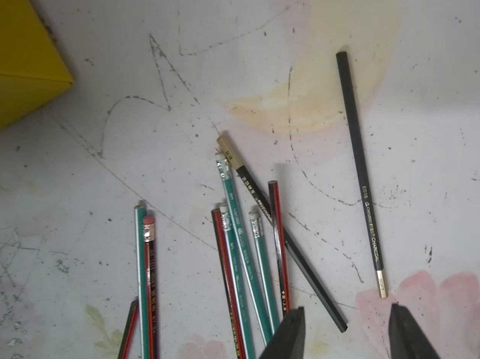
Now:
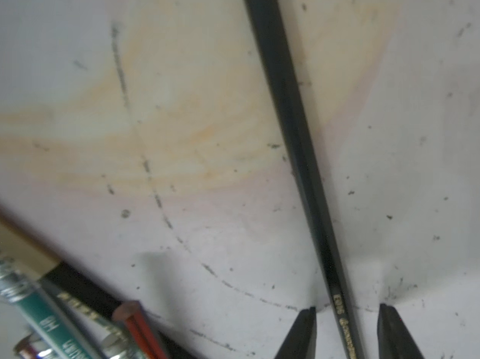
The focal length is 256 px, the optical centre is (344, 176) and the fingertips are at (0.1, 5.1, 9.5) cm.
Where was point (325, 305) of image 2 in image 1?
[357, 200]
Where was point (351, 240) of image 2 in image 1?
[371, 160]
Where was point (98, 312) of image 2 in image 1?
[254, 190]
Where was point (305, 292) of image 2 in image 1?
[348, 191]
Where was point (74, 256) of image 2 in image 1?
[248, 163]
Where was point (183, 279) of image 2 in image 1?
[292, 179]
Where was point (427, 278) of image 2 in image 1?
[410, 186]
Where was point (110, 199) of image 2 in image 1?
[271, 135]
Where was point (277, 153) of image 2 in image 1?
[341, 115]
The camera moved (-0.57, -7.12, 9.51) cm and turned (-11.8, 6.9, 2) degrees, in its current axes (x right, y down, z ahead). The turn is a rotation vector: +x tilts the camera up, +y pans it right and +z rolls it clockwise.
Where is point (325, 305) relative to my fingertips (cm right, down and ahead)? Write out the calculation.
Match in image 1: (357, 200)
Lens distortion: small
With the camera's turn undone = (357, 200) rotated by (11.8, -6.9, -2) degrees = (326, 147)
Shift in y = 147 - 305 = -158 px
Pixels from centre = 147 - 176 = -29 px
Depth = (focal length * move down - pixels from centre * move ahead) / shift = (256 * (-7.12) - (-29) * 9.51) / (-158) = (-1822.72 - (-275.79)) / (-158) = -1546.93 / (-158) = 9.8 cm
Right of the camera ≈ -0.7 cm
Down from the camera ≈ 4.6 cm
From the fingertips = (right, down, depth) - fingertips = (-0.7, 4.6, 9.8) - (0.1, 5.1, 9.5) = (-0.8, -0.5, 0.3) cm
Between the fingers? yes
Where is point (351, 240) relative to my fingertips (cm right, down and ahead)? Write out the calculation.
Match in image 1: (371, 160)
Lens distortion: small
With the camera's turn undone = (371, 160) rotated by (11.8, -6.9, -2) degrees = (339, 105)
Shift in y = 105 - 240 = -135 px
Pixels from centre = 105 - 176 = -71 px
Depth = (focal length * move down - pixels from centre * move ahead) / shift = (256 * (-7.12) - (-71) * 9.51) / (-135) = (-1822.72 - (-675.21)) / (-135) = -1147.51 / (-135) = 8.5 cm
Right of the camera = (x - centre x) * depth / focal length = (351 - 344) * 8.5 / 256 = 0.2 cm
Down from the camera = (y - centre y) * depth / focal length = (240 - 176) * 8.5 / 256 = 2.1 cm
From the fingertips = (right, down, depth) - fingertips = (0.2, 2.1, 8.5) - (0.1, 5.1, 9.5) = (0.1, -3.0, -1.0) cm
Between the fingers? no
